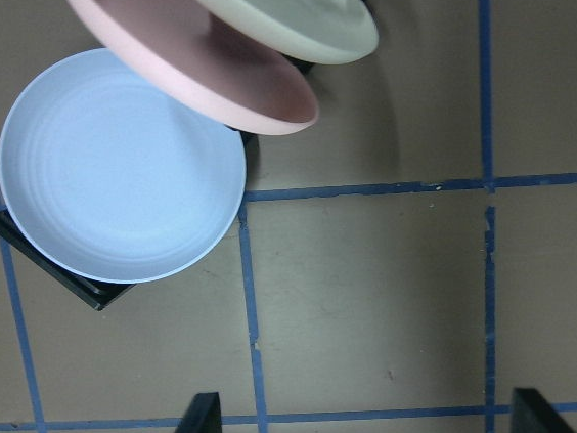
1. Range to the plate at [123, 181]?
44.4 cm
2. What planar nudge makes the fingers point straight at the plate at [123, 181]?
20.3 cm to the left / 7.2 cm up
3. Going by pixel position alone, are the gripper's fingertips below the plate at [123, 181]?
yes
